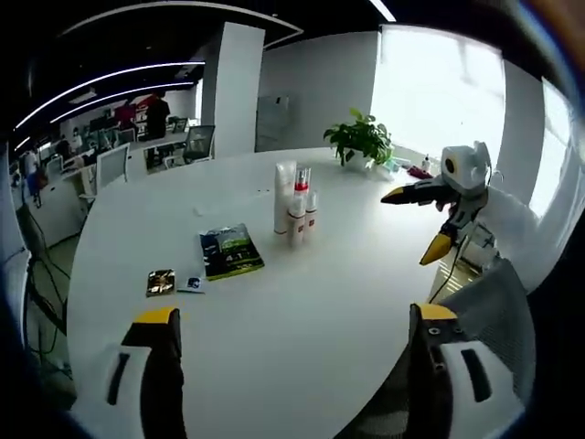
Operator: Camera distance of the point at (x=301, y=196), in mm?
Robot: 383
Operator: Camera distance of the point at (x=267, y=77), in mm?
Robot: 3083
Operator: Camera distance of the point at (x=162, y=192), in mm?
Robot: 622
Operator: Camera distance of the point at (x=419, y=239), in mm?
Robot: 508
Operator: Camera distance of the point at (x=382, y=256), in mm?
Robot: 429
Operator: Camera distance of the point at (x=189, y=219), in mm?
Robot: 487
